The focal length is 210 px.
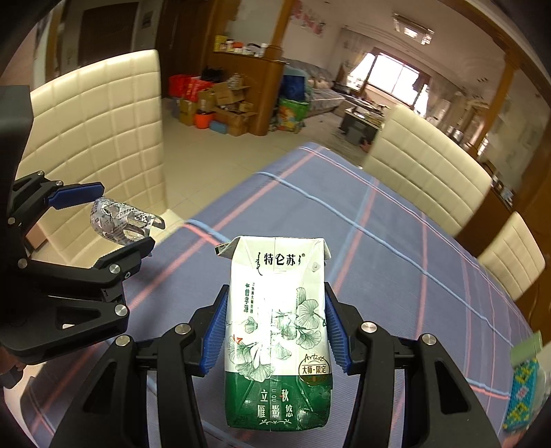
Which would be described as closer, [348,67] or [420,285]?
[420,285]

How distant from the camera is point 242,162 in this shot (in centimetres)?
176.6

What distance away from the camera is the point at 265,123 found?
6.946 feet

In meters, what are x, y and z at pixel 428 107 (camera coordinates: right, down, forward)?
(3.843, -3.191, 3.553)

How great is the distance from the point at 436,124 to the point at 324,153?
5438 millimetres

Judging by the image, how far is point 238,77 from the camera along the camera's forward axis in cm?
171.7

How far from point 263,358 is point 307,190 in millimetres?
309

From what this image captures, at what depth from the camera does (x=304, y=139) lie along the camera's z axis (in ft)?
7.92

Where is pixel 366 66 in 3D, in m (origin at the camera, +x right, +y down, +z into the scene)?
(2.396, -4.388, 3.856)

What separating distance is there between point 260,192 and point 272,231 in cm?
8.0

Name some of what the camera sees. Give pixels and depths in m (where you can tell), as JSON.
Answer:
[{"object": "patterned box", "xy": [522, 393]}, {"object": "green cup", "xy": [525, 348]}, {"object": "blue checked tablecloth", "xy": [396, 247], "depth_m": 0.324}, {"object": "blister pack", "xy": [121, 222], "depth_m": 0.139}]

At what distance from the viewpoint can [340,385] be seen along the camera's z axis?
16.9cm

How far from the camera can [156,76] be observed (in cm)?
32.4

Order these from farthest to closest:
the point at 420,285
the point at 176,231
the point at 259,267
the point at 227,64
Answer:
1. the point at 227,64
2. the point at 420,285
3. the point at 176,231
4. the point at 259,267

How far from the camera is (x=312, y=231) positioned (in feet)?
0.98

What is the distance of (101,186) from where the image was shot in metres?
0.14

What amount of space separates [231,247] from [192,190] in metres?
1.44

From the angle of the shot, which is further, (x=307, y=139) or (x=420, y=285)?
(x=307, y=139)
